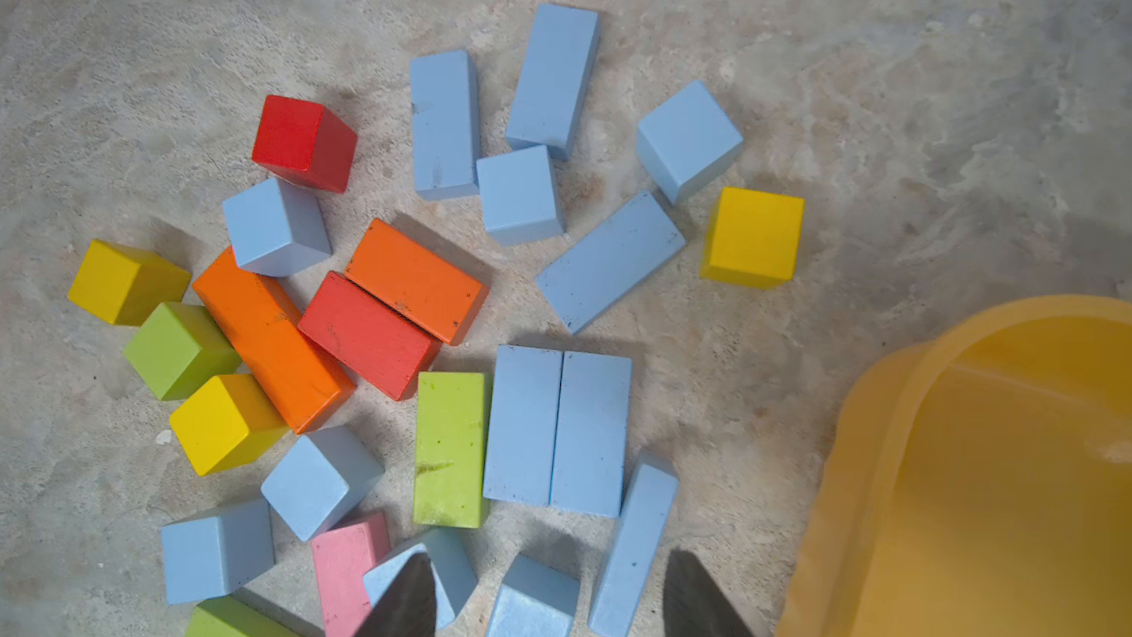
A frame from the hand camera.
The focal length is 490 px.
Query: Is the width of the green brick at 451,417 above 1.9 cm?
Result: Yes
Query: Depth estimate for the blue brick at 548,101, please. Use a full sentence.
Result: The camera is separated from the blue brick at 548,101 by 22.3 cm.
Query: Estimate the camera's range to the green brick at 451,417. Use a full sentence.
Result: The range from the camera to the green brick at 451,417 is 21.4 cm.
